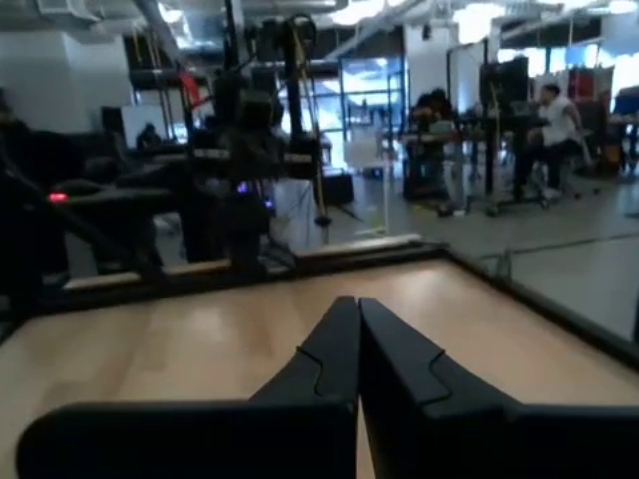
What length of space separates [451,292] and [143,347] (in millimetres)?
450

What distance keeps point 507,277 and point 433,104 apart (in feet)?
17.475

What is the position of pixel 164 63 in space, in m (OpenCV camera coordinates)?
(-1.808, -2.052, 4.974)

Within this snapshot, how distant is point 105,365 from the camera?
0.527m

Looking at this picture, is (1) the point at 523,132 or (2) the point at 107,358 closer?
(2) the point at 107,358

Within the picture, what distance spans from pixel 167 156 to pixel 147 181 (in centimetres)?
10.1

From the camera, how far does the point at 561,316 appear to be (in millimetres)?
529

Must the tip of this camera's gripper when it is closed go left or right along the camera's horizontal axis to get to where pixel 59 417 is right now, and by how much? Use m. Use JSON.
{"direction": "left", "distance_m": 0.030}

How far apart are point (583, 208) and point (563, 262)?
1817mm

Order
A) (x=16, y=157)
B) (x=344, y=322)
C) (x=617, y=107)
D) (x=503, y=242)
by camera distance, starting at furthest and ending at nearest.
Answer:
(x=617, y=107) → (x=503, y=242) → (x=16, y=157) → (x=344, y=322)

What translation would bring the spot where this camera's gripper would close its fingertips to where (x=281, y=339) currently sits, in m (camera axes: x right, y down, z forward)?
(-0.059, 0.111, 0.445)

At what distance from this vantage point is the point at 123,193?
1.122 meters

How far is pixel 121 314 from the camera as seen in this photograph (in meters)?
0.674

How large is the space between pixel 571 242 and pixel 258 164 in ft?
11.656

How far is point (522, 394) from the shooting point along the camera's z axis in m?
0.410

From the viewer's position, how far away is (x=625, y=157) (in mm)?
4936

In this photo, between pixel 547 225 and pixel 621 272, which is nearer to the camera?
pixel 621 272

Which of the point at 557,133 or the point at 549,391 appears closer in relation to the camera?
the point at 549,391

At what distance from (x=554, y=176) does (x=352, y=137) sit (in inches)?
97.32

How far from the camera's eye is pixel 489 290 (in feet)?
2.146

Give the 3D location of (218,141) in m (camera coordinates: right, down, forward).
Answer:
(-0.135, -0.131, 0.577)

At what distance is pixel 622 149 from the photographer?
4925mm

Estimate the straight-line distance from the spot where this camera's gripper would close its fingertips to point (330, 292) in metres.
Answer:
0.592

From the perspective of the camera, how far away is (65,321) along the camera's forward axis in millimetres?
669

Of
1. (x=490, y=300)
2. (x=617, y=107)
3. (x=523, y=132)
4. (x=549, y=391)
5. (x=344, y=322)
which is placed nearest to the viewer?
(x=344, y=322)

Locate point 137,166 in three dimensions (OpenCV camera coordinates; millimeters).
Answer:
(-502, -200, 1180)

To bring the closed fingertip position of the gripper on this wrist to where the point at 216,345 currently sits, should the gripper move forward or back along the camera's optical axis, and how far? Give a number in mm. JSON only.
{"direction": "forward", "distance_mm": 444}
